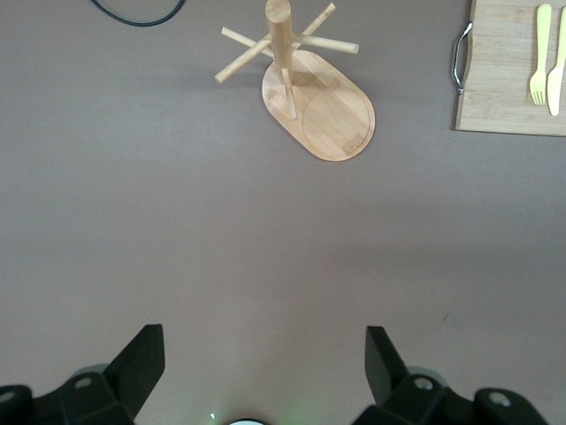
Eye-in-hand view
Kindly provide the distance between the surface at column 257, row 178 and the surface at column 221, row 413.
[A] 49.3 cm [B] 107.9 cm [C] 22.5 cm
A

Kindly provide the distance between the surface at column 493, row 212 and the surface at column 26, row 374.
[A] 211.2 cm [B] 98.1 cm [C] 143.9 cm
B

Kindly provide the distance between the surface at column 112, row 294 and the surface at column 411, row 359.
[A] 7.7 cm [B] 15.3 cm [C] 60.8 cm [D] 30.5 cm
C

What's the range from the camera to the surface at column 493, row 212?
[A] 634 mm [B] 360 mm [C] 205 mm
A

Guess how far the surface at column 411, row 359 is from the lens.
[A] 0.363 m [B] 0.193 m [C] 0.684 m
C

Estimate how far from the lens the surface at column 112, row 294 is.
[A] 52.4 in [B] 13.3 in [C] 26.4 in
C

